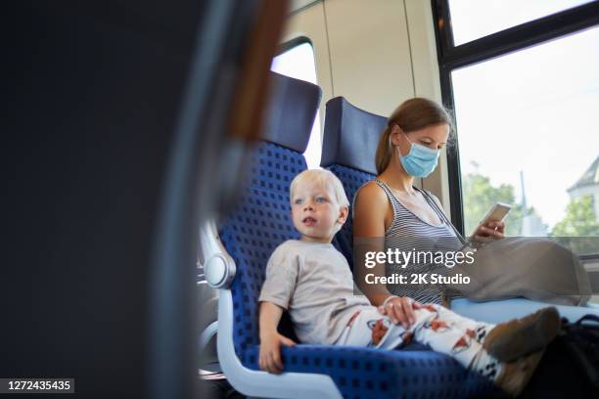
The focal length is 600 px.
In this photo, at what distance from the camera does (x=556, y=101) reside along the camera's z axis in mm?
2762

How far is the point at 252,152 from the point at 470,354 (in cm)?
108

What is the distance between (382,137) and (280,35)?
1892 millimetres

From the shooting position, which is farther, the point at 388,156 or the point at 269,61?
the point at 388,156

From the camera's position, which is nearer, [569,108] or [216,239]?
[216,239]

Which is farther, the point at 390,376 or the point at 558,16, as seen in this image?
the point at 558,16

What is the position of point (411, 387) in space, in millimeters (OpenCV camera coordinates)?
(225, 378, 1211)

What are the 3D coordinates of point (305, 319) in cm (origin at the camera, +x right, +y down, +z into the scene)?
(2, 31, 156)

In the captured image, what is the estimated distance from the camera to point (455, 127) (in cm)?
302

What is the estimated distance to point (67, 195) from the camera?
0.37 m

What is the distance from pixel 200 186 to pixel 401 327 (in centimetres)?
114

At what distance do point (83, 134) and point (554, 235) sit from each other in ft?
8.61

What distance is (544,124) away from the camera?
110 inches

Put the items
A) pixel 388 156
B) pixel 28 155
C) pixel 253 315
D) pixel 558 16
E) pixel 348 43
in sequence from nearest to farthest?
pixel 28 155, pixel 253 315, pixel 388 156, pixel 558 16, pixel 348 43

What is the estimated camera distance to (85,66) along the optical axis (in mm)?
371

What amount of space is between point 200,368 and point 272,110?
5.08 feet

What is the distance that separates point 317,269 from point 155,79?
1.28 metres

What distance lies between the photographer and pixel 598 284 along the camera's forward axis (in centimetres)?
250

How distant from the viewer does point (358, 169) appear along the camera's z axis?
225cm

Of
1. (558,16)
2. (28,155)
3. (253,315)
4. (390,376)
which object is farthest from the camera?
(558,16)

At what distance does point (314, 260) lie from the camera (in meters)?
1.64

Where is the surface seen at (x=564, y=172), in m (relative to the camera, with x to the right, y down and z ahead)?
(1.19, -0.12, 2.71)

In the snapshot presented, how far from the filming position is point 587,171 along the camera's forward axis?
2.64m
